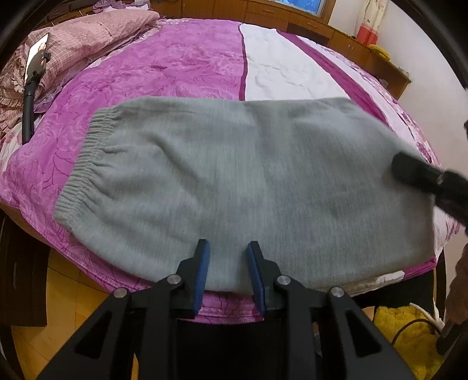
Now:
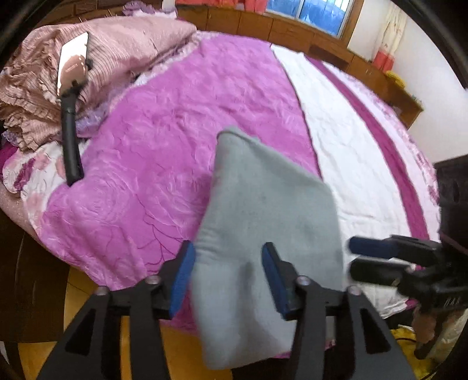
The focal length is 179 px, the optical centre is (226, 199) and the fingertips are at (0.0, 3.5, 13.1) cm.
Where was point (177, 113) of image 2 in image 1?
[113, 78]
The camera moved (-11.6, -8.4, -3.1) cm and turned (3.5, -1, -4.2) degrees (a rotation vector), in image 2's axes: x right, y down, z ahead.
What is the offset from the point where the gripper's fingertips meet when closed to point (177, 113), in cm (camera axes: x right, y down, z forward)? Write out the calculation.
Match in image 1: (113, 78)
Lens distortion: too large to triangulate
Estimated depth ≈ 28.6 cm
Right of the camera ≈ -8.6 cm
Down from the camera ≈ -15.5 cm
Offset = (right, down, depth) - fingertips = (-8.6, -15.5, 28.6) - (0.0, 3.5, 13.1) = (-8.6, -19.0, 15.5) cm
Would closing now pinch that exact spot? no
